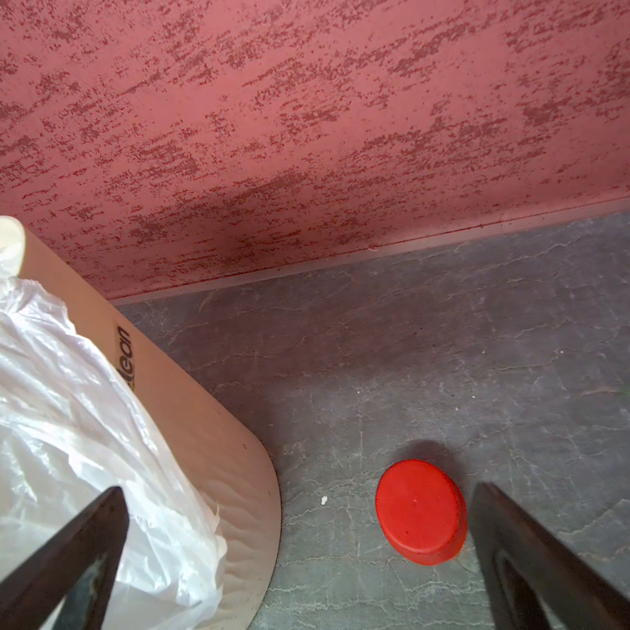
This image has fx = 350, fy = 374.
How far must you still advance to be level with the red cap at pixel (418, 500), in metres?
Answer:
0.125 metres
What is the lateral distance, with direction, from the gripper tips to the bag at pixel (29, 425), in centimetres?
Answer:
left by 8.6 centimetres
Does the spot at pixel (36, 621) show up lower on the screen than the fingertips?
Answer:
yes
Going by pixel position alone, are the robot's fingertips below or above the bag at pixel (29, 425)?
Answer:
below
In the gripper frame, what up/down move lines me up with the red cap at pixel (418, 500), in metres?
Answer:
down by 0.164 metres
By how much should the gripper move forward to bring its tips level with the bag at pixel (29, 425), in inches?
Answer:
0.9 inches
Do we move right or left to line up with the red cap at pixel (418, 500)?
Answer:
right
